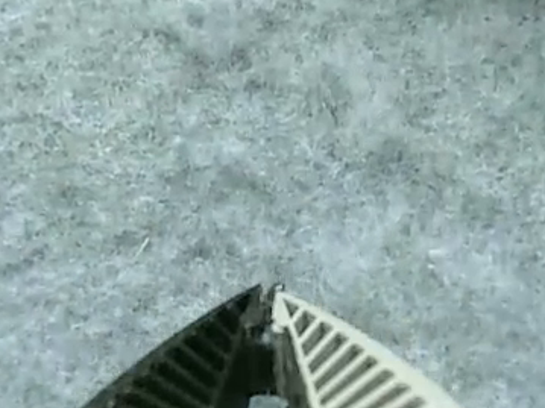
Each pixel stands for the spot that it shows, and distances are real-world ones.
range the point at (340, 18) to the point at (149, 111) - 4 cm
the point at (518, 146) camera range - 13 cm
depth of the point at (149, 111) - 15 cm
the point at (427, 238) z-depth - 14 cm
lens-to-point at (519, 298) distance - 13 cm
depth to the point at (340, 18) - 14 cm
the point at (509, 21) depth value - 14 cm
the point at (418, 114) observed depth - 14 cm
